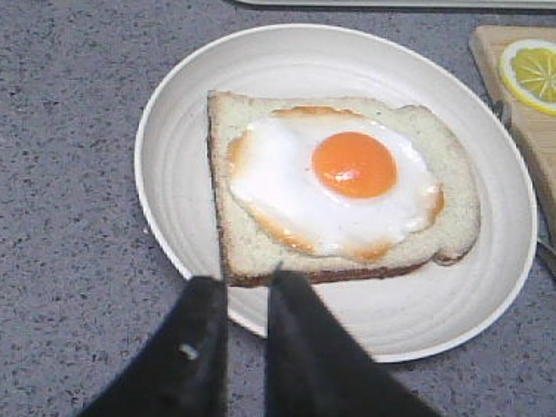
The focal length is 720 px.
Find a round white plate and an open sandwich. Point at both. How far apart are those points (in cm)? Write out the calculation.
Round white plate: at (178, 141), depth ≈ 36.9 cm
Open sandwich: at (340, 185), depth ≈ 34.5 cm
Offset across the image ≈ 8.3 cm
Depth offset = 36.9 − 34.5 = 2.4 cm
Total distance = √(offset across the image² + depth offset²) = √(8.3² + 2.4²) = 8.6 cm
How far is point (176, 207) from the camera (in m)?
0.346
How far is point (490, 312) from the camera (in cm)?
31.7
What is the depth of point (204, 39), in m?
0.429
